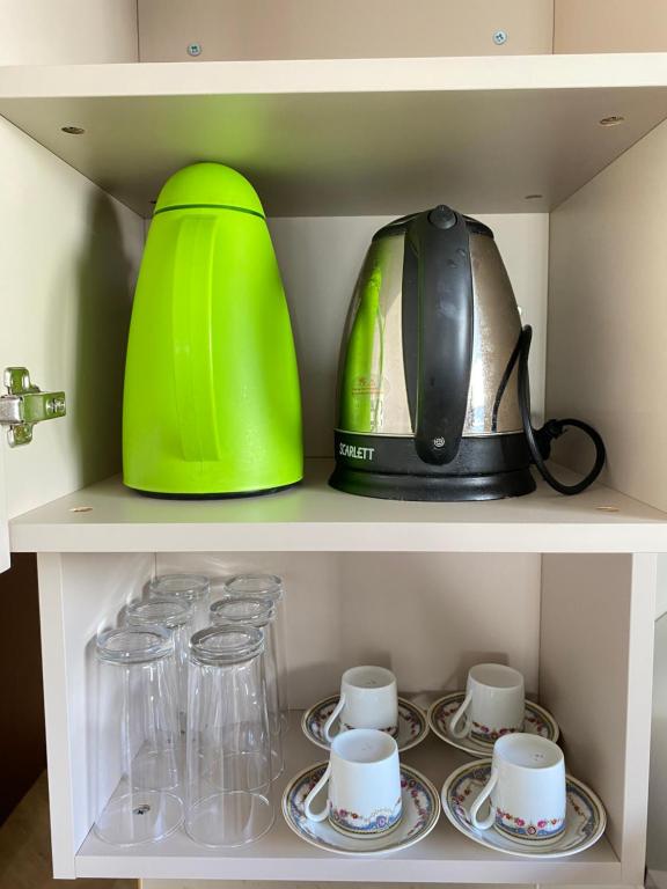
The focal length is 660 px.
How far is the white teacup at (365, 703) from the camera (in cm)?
69.3
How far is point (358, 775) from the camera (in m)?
0.56
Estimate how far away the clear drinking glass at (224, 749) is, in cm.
64.6
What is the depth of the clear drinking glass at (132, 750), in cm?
62.3
